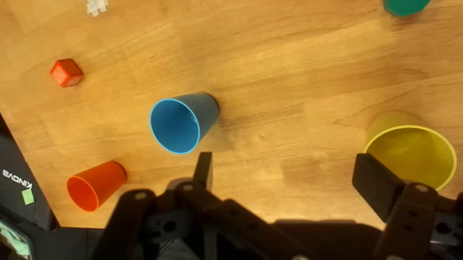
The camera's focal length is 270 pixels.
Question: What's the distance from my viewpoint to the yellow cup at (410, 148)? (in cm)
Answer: 32.2 cm

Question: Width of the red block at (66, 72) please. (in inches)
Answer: 1.7 in

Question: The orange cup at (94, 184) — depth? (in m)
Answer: 0.470 m

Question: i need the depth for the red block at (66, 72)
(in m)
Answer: 0.464 m

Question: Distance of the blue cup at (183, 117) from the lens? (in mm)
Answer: 413 mm

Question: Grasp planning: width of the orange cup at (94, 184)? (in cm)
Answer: 6.5 cm

